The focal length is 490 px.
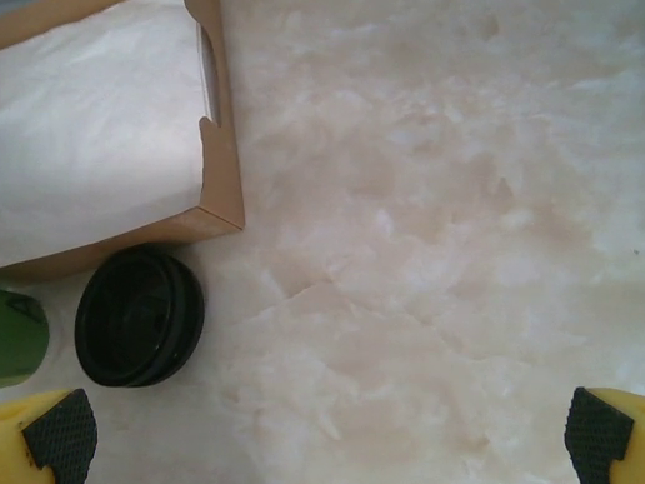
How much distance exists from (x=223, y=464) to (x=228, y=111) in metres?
0.241

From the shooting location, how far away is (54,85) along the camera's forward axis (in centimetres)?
38.6

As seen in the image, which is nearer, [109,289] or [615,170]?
[615,170]

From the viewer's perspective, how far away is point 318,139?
1.117 feet

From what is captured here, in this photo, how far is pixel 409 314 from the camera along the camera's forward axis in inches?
11.74

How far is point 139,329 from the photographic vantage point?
1.083ft

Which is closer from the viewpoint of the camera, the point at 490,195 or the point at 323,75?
the point at 490,195

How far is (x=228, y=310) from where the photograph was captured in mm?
336

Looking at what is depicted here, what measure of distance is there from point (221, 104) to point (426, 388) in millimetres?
234

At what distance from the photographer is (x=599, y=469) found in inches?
3.32

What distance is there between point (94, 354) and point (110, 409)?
0.164 ft

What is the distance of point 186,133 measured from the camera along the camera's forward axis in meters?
0.336

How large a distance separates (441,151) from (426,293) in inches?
3.56

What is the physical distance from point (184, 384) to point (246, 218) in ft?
0.395

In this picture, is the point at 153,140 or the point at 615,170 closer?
the point at 615,170

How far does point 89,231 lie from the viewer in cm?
34.7

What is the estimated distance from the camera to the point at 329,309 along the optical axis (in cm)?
31.4

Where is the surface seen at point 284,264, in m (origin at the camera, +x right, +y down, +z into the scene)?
(-0.025, 0.015, 0.330)

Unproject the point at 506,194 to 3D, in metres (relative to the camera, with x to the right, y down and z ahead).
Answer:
(0.111, -0.029, 0.294)

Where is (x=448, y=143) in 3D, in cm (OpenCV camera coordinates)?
(8.0, -6.3, 31.1)

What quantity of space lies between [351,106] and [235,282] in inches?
5.69
